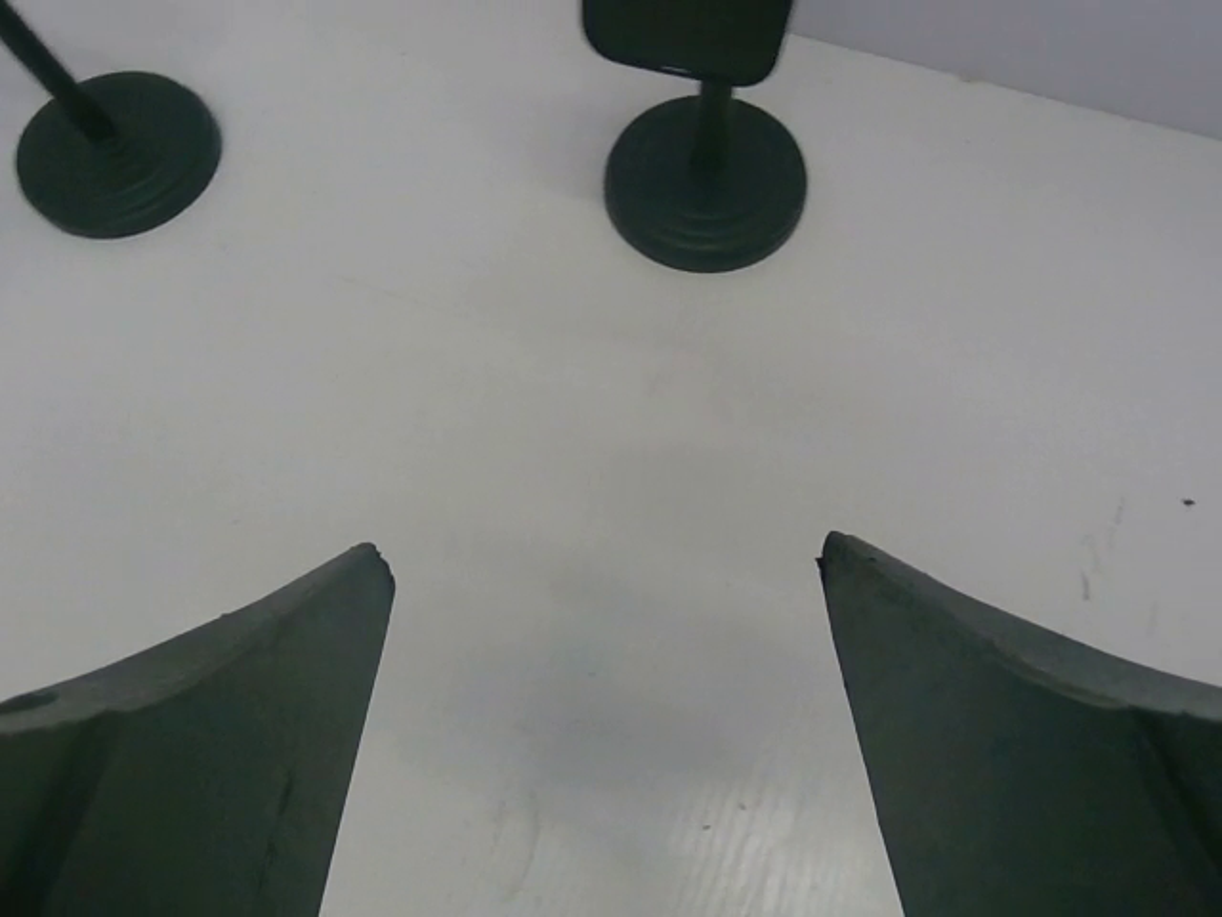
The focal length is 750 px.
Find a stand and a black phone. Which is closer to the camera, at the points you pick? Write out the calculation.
Stand: at (121, 151), depth ≈ 41.6 cm
Black phone: at (701, 39), depth ≈ 27.5 cm
Depths: 27.5 < 41.6
Closer to the camera: black phone
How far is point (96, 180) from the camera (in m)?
0.412
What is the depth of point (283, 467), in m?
0.365
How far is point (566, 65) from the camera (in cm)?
45.6
